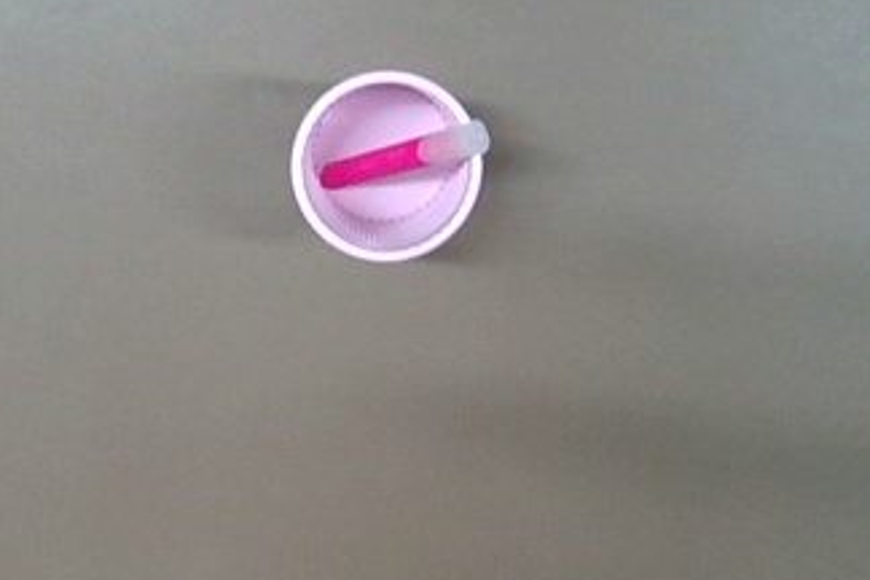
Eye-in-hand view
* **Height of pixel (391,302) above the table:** 0 cm.
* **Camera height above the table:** 60 cm.
